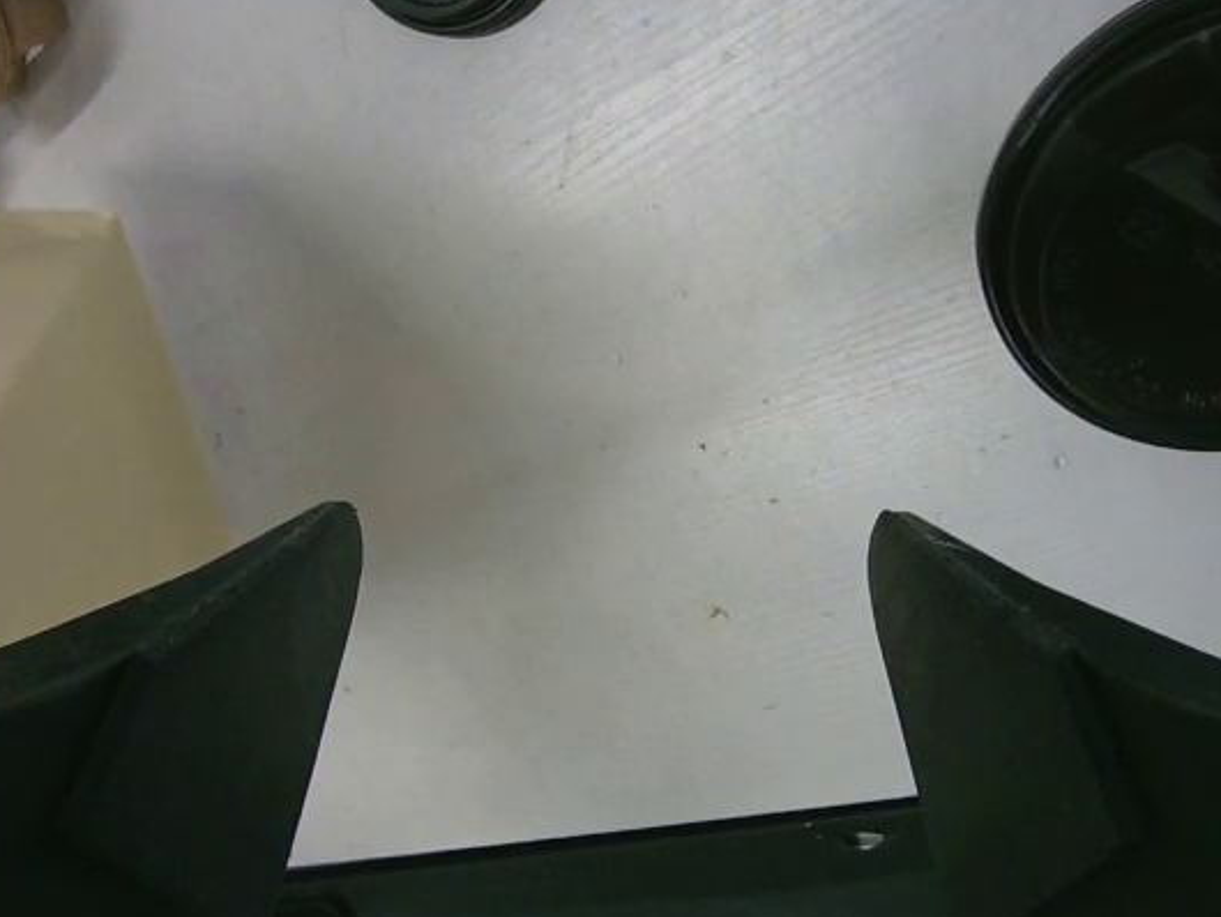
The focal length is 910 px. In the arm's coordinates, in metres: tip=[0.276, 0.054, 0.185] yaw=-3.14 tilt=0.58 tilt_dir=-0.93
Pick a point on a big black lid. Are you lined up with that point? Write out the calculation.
Big black lid: at (1201, 208)
Where the gripper would land: (818, 262)
Offset right in the image ~ 0.086 m
Offset up in the image ~ 0.047 m
Image right, in the arm's axes = (cos(yaw), sin(yaw)) = (cos(-3.14), sin(-3.14)) = (-1.000, -0.002)
Image up, in the arm's axes = (-sin(yaw), cos(yaw)) = (0.002, -1.000)
Move = offset right * image right + offset up * image up = 0.086 * (-1.000, -0.002) + 0.047 * (0.002, -1.000) = (-0.086, -0.047) m
Goal = tip + move = (0.276, 0.054) + (-0.086, -0.047) = (0.190, 0.007) m
Length of the move = sqrt((-0.086)**2 + (-0.047)**2) = 0.098 m
Lined up (within 0.02 m)? 0.098 >= 0.02, so no
